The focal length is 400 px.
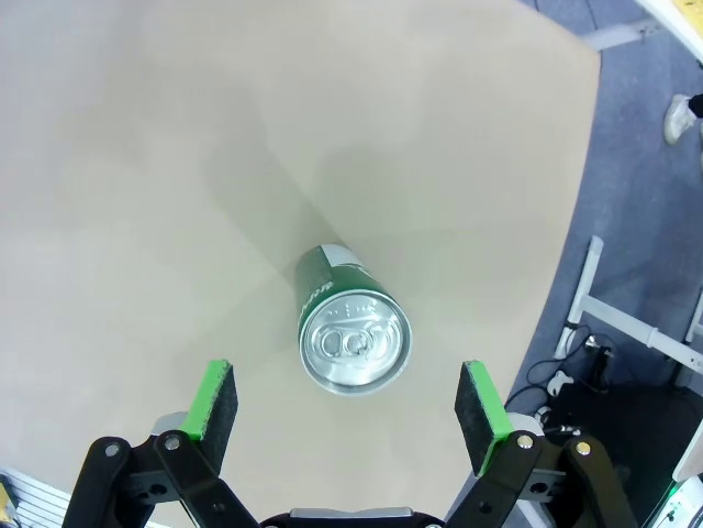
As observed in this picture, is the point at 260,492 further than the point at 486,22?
Yes

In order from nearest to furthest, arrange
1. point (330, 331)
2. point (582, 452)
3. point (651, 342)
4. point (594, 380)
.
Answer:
1. point (582, 452)
2. point (330, 331)
3. point (651, 342)
4. point (594, 380)

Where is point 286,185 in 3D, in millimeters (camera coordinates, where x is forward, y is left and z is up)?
(282, 48, 63)

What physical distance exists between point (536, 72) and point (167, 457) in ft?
1.21

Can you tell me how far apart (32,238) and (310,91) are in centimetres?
25.9

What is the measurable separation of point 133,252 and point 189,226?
0.05 metres

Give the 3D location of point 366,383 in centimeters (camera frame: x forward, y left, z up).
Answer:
(17.9, -0.7, -5.1)

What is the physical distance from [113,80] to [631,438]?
1533 mm

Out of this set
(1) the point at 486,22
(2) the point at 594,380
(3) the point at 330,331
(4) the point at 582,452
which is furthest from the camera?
(2) the point at 594,380

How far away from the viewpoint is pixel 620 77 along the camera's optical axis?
1130 mm

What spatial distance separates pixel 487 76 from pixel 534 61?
0.180 feet

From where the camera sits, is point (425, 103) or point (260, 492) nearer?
point (425, 103)

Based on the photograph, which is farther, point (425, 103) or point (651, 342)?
point (651, 342)

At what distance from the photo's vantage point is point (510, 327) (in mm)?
339

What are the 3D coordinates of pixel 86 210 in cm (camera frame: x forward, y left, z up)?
(25.9, 20.9, 4.8)

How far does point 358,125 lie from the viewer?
0.28 meters

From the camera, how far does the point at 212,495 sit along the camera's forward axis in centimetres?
7.2

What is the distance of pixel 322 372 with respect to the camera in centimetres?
17.4

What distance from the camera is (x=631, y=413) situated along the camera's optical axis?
1.11 meters

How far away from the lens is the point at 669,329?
1440mm

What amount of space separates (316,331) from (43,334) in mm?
279

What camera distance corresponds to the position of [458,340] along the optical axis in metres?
0.33

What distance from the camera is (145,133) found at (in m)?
0.26
